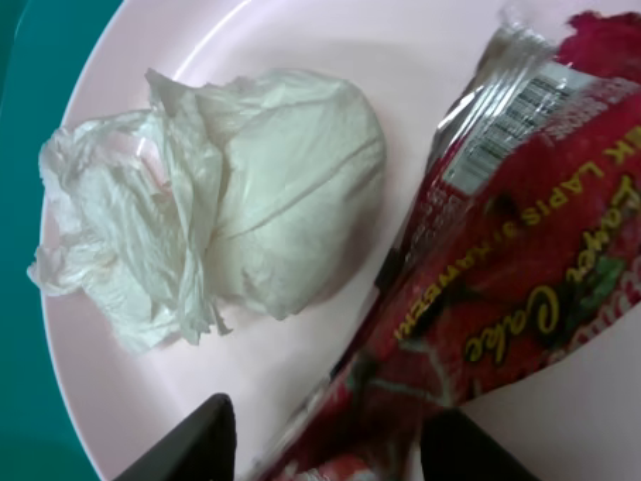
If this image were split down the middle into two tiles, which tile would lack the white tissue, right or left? Right.
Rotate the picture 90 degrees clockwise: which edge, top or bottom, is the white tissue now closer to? Top.
